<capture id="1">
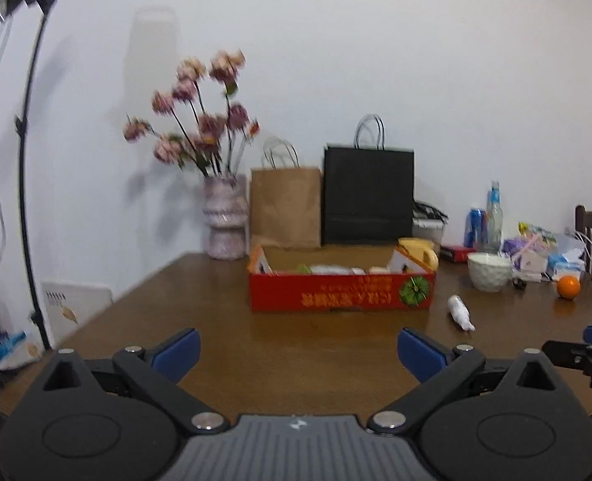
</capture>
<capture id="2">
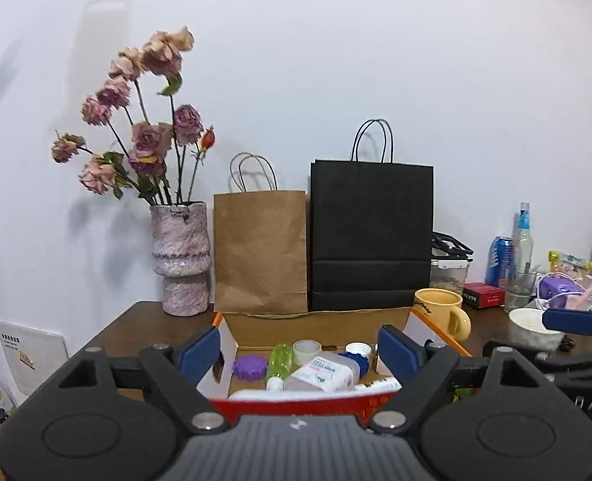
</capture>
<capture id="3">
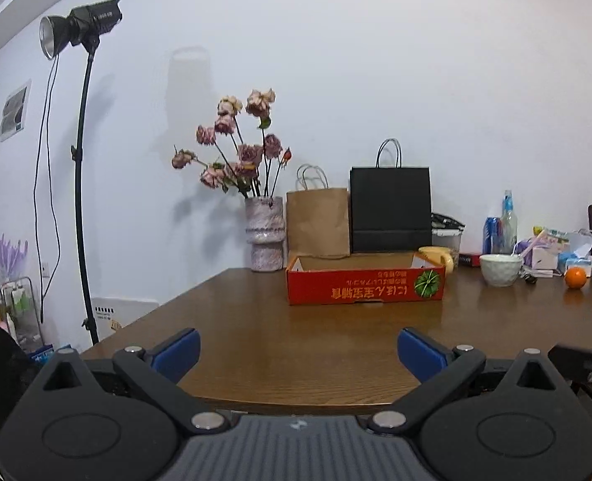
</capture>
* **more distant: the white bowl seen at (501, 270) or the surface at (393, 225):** surface at (393, 225)
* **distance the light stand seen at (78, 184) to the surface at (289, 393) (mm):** 930
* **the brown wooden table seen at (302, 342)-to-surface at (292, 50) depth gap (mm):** 584
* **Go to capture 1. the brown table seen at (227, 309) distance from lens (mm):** 518
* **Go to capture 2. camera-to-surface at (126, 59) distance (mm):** 435
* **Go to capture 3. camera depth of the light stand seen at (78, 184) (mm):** 812
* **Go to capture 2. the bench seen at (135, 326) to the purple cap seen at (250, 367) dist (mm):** 304
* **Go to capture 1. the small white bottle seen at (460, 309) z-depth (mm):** 448
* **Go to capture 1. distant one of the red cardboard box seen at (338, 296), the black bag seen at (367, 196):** black bag
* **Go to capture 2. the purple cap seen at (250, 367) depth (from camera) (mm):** 404
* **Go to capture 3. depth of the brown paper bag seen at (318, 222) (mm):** 993
